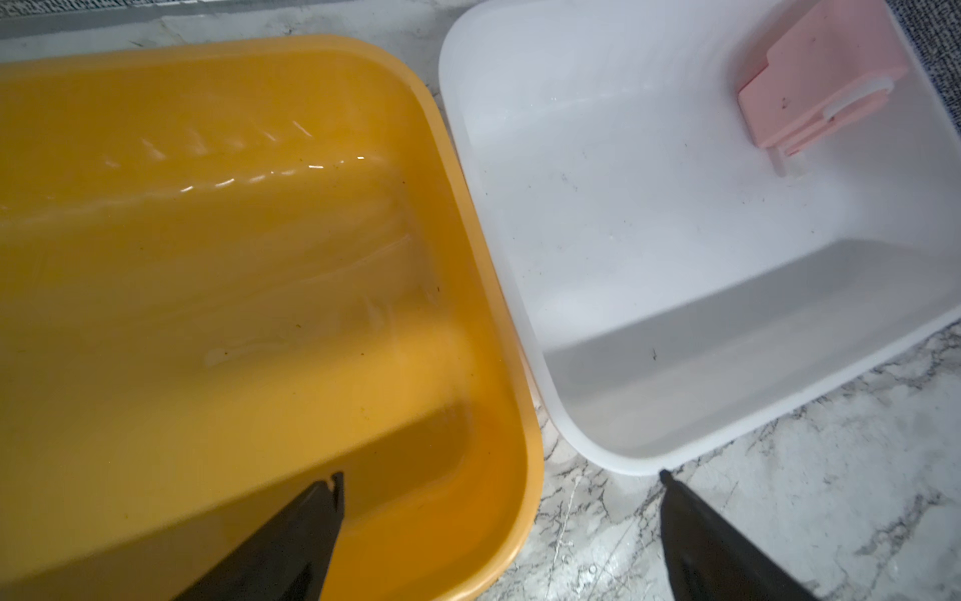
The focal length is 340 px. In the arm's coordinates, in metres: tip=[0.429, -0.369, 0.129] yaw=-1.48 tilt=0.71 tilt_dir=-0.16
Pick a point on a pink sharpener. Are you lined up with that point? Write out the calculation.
Pink sharpener: pixel (826, 78)
Where the gripper would land, going straight down: (452, 435)
Offset right in the picture ≈ 0.238 m
Offset up in the picture ≈ 0.216 m
Picture right, in the arm's axes = (cos(yaw), sin(yaw)) = (cos(-1.48), sin(-1.48)) = (0.091, -0.996)
Picture up, in the arm's axes = (-sin(yaw), cos(yaw)) = (0.996, 0.091)
Move = offset right × picture right + offset up × picture up = 0.238 × (0.091, -0.996) + 0.216 × (0.996, 0.091) = (0.237, -0.217) m
Goal = tip + move = (0.429, -0.369) + (0.237, -0.217) = (0.666, -0.586) m
Distance to move = √(0.237² + (-0.217)²) = 0.321 m
Lined up (within 0.02 m)? 0.321 ≥ 0.02, so no
